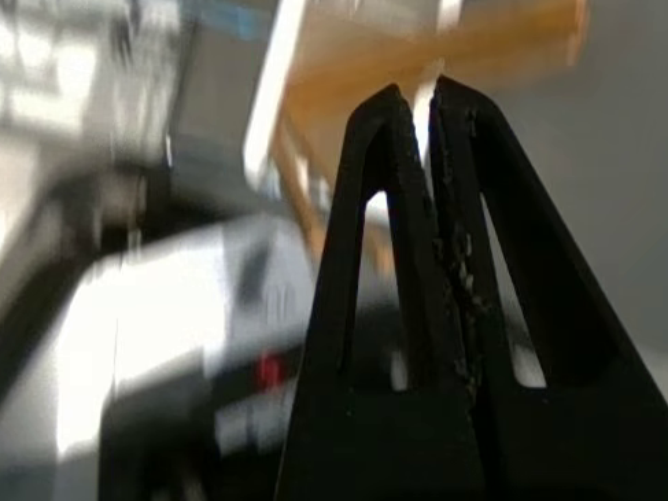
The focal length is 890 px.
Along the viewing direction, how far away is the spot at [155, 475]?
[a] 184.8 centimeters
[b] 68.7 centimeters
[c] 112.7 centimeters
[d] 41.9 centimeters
[b] 68.7 centimeters

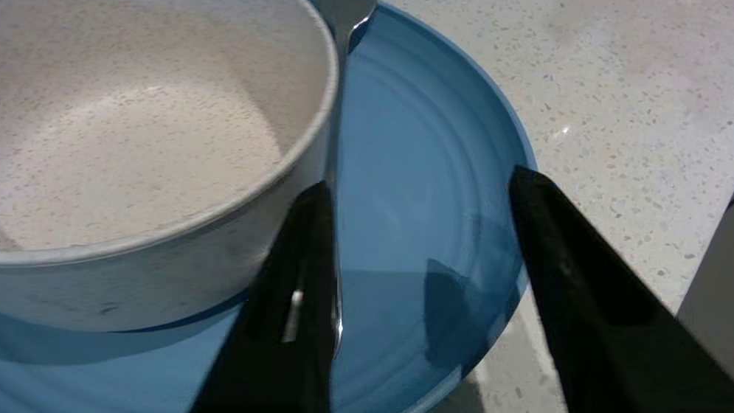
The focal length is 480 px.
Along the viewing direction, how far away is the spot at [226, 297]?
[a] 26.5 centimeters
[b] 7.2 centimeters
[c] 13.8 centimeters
[c] 13.8 centimeters

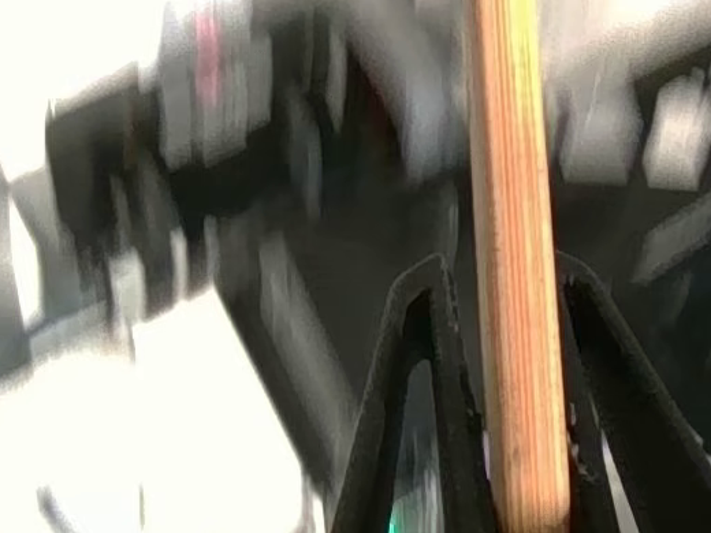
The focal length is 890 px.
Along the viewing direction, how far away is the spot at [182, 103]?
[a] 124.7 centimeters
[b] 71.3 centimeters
[b] 71.3 centimeters

